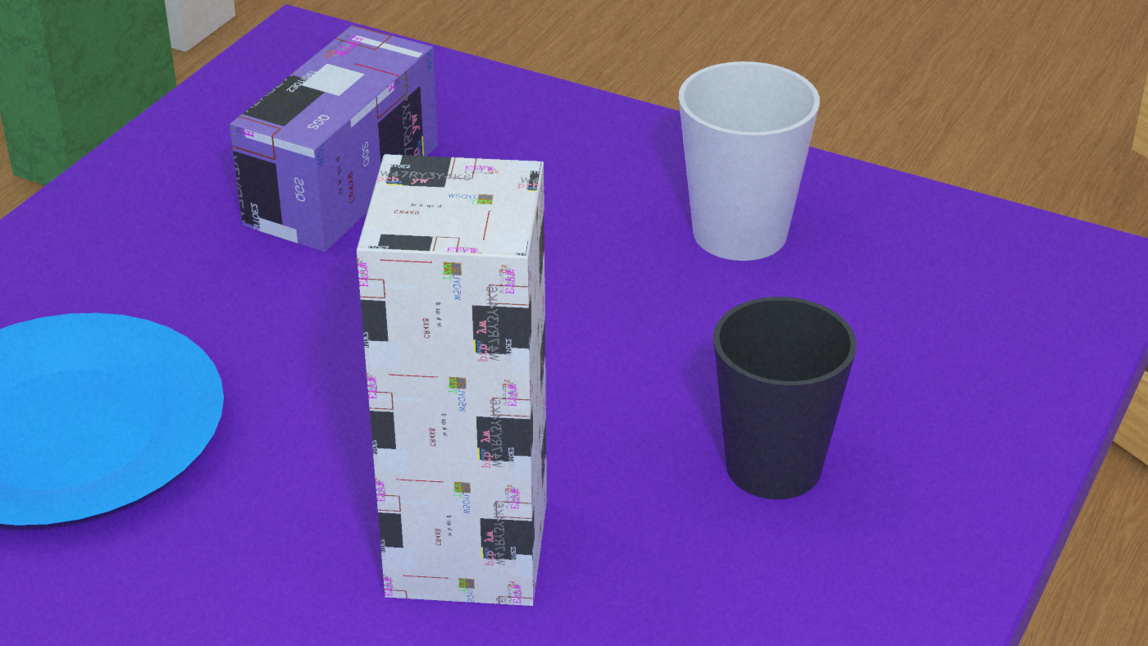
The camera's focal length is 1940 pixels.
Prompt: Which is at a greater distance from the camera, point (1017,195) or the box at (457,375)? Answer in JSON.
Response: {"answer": "point (1017,195)"}

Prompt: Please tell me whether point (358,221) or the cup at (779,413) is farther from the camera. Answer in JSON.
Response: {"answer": "point (358,221)"}

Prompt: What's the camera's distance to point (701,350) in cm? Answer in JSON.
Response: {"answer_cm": 107.9}

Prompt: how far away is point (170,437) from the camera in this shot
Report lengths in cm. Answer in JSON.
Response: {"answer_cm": 100.5}

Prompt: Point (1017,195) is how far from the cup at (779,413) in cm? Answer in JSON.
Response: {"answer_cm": 153.3}

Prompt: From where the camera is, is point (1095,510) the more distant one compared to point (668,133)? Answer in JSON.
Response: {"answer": true}

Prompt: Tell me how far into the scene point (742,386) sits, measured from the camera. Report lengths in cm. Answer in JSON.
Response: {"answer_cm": 93.7}

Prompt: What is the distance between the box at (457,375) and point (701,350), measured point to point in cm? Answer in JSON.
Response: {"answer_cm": 26.8}

